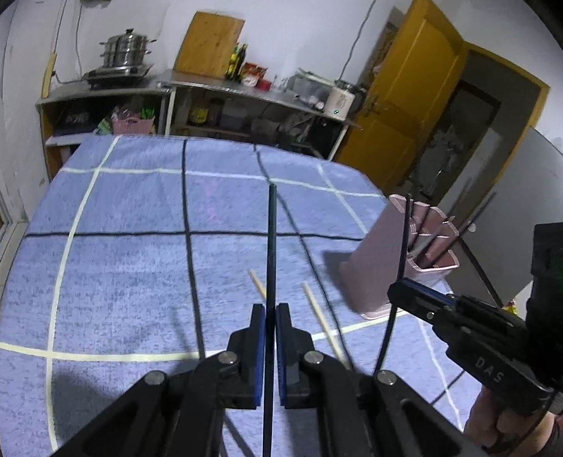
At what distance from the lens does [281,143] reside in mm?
1487

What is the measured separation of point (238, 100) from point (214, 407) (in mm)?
1557

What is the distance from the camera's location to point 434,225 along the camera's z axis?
33.2 cm

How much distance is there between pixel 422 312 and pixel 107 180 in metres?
0.435

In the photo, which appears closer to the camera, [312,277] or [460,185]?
[312,277]

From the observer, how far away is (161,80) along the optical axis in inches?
33.49

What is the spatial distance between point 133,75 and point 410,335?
1297 mm

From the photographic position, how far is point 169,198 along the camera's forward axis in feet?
1.063

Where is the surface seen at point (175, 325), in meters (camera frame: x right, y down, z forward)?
(-0.103, 0.093, 0.200)

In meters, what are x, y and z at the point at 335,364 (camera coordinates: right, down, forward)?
(0.019, 0.046, 0.071)

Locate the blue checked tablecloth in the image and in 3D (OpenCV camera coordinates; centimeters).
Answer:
(126, 278), at (-16.6, 5.0, 21.1)

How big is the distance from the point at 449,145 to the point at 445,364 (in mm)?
4029

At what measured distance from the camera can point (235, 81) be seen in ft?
4.122

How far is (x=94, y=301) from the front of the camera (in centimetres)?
17.6

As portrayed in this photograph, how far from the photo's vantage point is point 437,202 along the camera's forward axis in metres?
2.707

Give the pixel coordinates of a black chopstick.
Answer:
(271,247)

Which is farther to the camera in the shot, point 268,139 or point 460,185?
point 460,185

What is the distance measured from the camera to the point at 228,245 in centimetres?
29.9

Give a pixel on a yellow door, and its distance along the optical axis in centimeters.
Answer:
(407, 101), 136.9 centimeters

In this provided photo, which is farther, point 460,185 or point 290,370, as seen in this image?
point 460,185
